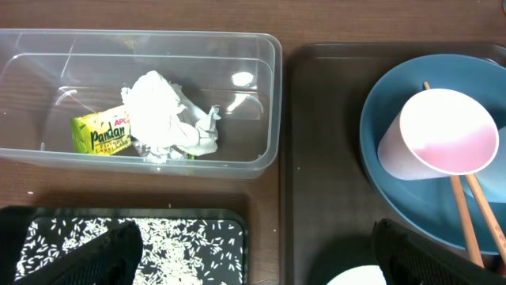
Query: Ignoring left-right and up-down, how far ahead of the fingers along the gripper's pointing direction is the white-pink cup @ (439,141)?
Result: 15.8 cm
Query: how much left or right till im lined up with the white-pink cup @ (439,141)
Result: 18.5 cm right
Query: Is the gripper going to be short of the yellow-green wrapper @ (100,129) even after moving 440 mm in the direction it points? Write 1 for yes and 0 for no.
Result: 0
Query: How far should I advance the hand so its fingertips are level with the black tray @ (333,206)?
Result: 15.1 cm
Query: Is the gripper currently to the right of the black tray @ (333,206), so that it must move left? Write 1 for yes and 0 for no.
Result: 0
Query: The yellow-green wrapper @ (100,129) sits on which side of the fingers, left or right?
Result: left
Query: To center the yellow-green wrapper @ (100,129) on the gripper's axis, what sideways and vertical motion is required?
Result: 18.6 cm left / 4.9 cm down
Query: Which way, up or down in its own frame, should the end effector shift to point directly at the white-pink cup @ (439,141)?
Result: down
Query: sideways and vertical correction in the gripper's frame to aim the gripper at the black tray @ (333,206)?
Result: 8.6 cm right / 11.3 cm down
